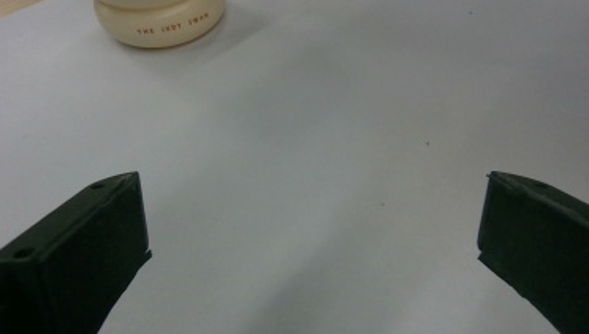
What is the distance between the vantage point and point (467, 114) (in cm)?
22.6

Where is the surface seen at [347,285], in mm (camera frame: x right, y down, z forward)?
(25, 56, 164)

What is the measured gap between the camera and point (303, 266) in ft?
0.556

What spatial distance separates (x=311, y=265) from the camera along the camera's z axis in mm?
170

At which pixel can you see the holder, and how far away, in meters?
[162,11], 0.240 meters

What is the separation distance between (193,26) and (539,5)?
0.972 feet

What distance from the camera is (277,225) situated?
0.596 feet

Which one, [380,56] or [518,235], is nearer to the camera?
[518,235]

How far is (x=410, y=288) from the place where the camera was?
164 mm

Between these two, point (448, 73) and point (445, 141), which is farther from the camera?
point (448, 73)

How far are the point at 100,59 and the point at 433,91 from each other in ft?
0.822

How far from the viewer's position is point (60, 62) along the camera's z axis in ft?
0.851

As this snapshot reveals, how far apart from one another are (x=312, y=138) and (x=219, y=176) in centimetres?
6.2

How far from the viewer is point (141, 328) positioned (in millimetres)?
153

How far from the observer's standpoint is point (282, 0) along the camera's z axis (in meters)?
0.307

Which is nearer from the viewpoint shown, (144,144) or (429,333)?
(429,333)

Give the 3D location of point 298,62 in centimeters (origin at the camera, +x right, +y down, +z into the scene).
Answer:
(0.3, -7.9, 25.7)

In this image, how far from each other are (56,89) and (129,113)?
0.066 meters
